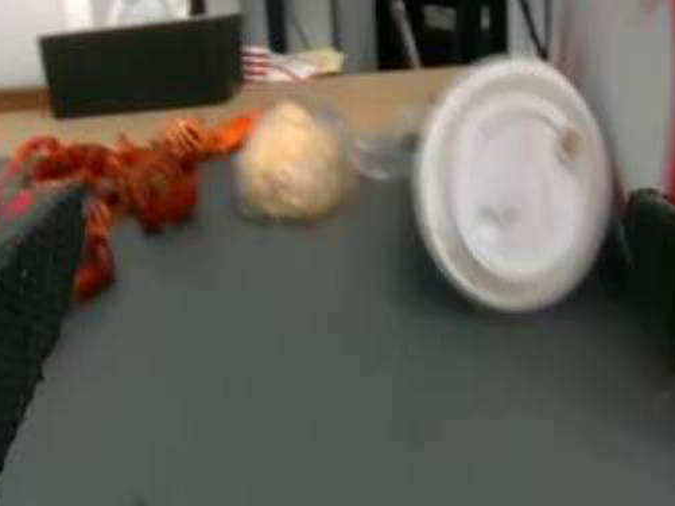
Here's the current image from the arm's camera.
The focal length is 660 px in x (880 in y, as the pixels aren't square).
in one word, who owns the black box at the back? unknown
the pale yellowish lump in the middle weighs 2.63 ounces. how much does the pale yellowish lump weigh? 2.63 ounces
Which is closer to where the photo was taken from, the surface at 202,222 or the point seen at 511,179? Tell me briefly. Looks like the point seen at 511,179.
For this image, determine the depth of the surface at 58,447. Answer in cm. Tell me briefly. About 26.6 centimeters from the camera.
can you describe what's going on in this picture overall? it's a blurry view over a dark grey surface, with a round white plate or lid-like thing tilted up on the right. towards the back there's a tangled red-orange bundle, a pale yellowish lump that looks wrapped in clear plastic, and a black box. dark gripper parts poke in at the left and right edges.
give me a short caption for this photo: a blurry grey work surface with a tilted white disc, a pale wrapped lump and a tangled red-orange bundle.
